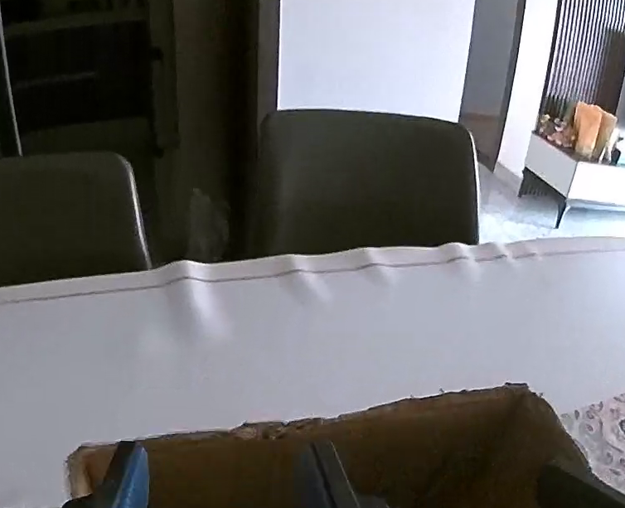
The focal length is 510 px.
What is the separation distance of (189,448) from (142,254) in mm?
417

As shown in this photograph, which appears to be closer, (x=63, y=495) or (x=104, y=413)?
(x=63, y=495)

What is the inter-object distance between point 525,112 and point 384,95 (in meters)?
1.65

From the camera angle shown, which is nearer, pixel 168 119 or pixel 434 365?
pixel 434 365

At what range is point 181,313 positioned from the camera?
500 millimetres

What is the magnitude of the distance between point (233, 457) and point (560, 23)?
2.84 meters

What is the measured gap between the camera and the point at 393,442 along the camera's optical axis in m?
0.24

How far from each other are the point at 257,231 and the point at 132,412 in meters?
0.44

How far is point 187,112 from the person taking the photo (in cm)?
150.5

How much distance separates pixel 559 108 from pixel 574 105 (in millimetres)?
104

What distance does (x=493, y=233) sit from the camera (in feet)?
7.85

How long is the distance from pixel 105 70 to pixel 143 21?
0.24 m

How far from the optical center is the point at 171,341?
0.46m

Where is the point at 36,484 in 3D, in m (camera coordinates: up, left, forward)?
(-0.170, 0.203, 0.310)

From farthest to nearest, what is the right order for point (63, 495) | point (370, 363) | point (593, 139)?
point (593, 139) → point (370, 363) → point (63, 495)

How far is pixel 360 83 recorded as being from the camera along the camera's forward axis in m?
1.40

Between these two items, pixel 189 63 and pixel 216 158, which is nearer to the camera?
pixel 189 63

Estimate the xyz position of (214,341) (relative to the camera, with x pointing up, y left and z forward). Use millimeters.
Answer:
(-82, 93, 471)

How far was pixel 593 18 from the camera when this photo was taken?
2.31 meters

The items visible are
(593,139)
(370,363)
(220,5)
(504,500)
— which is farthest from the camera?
(593,139)

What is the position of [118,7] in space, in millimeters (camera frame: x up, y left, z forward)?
(767, 543, 1332)

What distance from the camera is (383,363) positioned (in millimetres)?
471

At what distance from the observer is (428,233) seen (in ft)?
2.70
